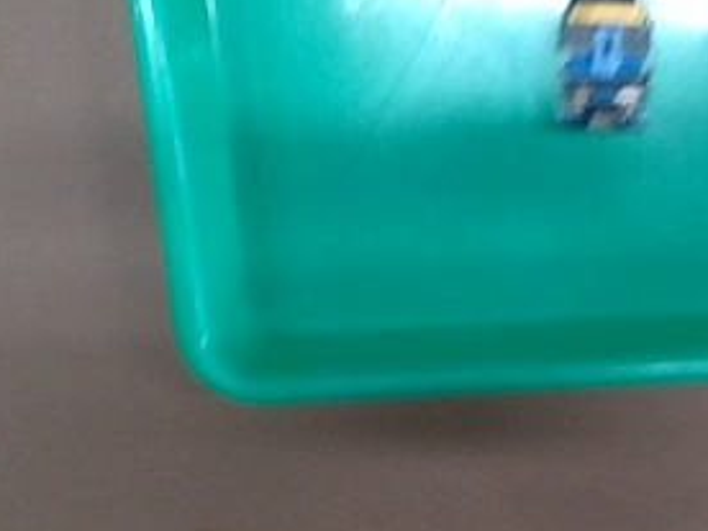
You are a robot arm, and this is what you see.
Q: Need depth of the green tray at column 275, row 309 from the camera.
A: Its depth is about 38.4 centimeters.
Q: i need the depth for the spot at pixel column 552, row 203
A: The camera is 36.0 centimeters from the spot at pixel column 552, row 203.
Q: I'd like to know the distance between the green tray at column 275, row 309 and the spot at pixel column 106, row 429.
A: Looks like 8.6 centimeters.
Q: Estimate the true distance between the spot at pixel column 286, row 32 and the spot at pixel column 91, row 473.
A: About 19.0 centimeters, straight-line.
Q: The spot at pixel column 380, row 386 — depth?
A: Estimated at 36.2 centimeters.
Q: depth from camera for the spot at pixel column 91, row 473
A: About 41.1 centimeters.
